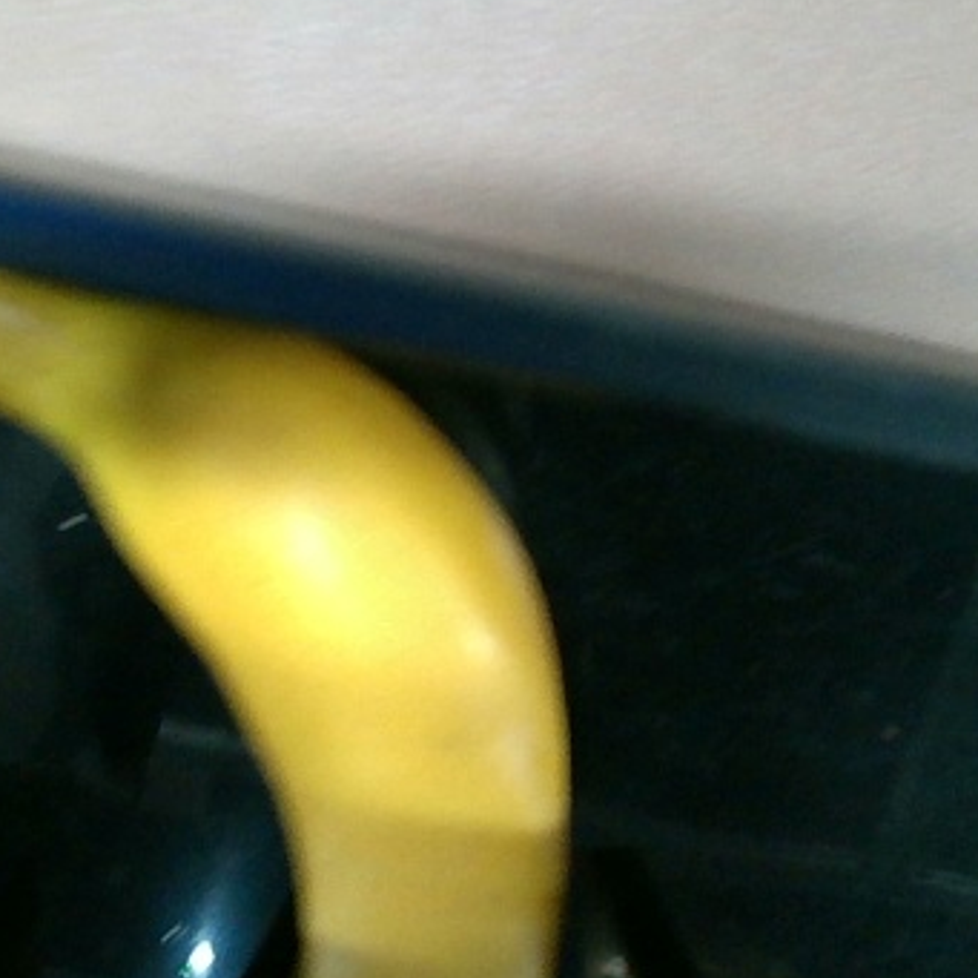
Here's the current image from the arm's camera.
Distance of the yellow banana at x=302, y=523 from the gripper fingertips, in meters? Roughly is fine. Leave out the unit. 0.07
